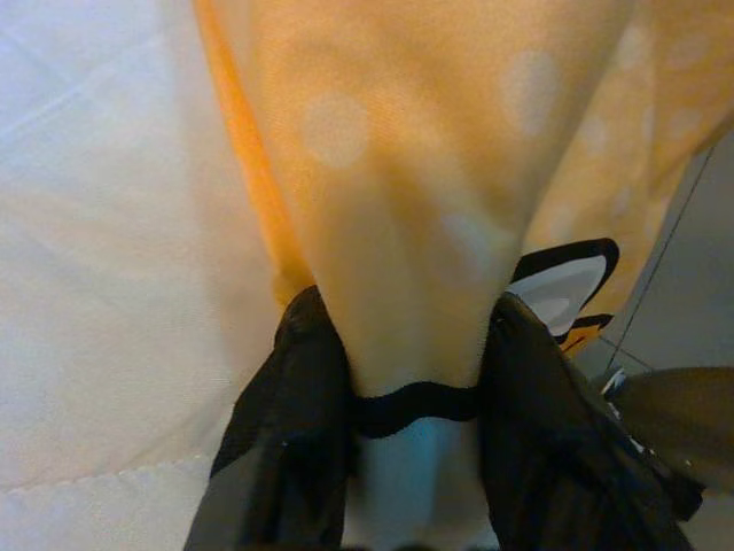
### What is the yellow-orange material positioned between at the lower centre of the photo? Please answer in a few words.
The two dark gripper fingers

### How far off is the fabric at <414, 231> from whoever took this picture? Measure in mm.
61 millimetres

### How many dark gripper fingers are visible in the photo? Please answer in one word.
Two

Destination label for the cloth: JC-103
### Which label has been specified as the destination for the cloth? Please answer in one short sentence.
The destination label for the cloth is JC-103.

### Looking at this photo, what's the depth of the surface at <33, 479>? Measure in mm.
86 millimetres

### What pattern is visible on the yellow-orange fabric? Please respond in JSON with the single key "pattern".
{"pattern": "polka dots"}

